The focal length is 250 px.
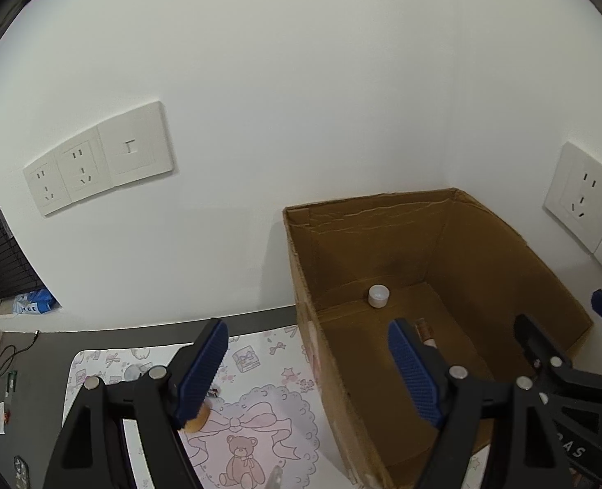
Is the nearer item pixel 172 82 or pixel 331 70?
pixel 172 82

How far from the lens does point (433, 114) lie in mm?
276

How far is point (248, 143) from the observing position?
0.876 ft

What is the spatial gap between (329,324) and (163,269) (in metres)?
0.285

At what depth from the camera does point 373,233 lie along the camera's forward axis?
356 mm

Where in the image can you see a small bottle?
(424, 333)

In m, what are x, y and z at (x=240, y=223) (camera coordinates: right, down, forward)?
(-0.081, -0.028, 0.332)

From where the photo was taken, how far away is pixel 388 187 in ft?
1.118

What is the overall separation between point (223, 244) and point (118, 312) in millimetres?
286

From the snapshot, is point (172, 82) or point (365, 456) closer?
point (365, 456)

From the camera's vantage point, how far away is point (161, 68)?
186 mm

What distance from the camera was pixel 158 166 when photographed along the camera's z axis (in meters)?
0.253

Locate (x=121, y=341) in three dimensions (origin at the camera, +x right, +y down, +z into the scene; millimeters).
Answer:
(-371, 194, 394)

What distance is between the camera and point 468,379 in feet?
0.205

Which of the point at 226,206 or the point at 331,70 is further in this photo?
the point at 226,206

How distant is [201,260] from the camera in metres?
0.356

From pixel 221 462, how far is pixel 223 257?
1.013 ft

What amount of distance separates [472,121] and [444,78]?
0.079 meters
